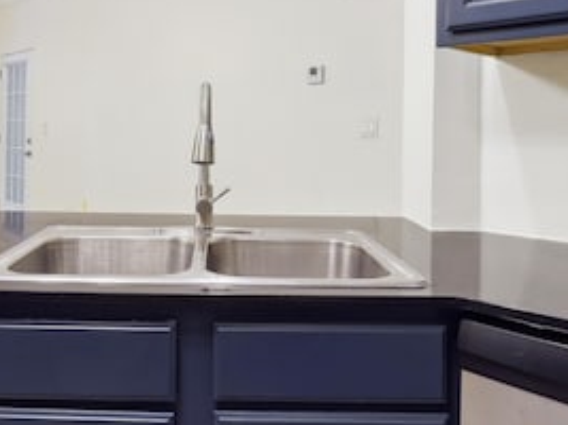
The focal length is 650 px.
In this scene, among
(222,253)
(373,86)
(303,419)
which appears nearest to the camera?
(303,419)

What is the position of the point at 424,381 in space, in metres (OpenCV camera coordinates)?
(0.23, 0.28, 1.14)

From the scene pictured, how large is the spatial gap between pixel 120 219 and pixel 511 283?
3.95 feet

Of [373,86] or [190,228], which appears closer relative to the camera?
[190,228]

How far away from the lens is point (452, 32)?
1524mm

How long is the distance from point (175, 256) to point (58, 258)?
303 mm

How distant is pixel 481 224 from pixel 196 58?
3.10m

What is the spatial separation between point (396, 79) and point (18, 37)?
4489 mm

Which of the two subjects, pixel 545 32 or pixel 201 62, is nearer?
pixel 545 32

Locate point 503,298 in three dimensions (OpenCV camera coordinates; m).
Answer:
(0.35, 0.14, 1.11)

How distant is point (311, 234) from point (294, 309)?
63 centimetres

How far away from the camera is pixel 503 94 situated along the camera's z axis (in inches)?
69.6

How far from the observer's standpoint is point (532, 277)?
4.20 feet

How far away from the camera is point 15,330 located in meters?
1.09

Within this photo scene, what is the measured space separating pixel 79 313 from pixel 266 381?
338mm

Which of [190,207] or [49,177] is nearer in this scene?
[190,207]

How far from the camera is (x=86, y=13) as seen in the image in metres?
5.45

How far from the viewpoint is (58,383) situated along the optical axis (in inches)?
43.4

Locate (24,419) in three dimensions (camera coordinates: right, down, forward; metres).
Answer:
(-0.44, 0.35, 1.10)

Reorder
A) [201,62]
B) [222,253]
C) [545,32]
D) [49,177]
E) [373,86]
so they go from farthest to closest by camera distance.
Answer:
[49,177]
[201,62]
[373,86]
[222,253]
[545,32]

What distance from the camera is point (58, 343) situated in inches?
43.1

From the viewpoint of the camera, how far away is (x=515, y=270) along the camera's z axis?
1.34 meters

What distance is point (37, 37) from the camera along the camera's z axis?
6055 mm
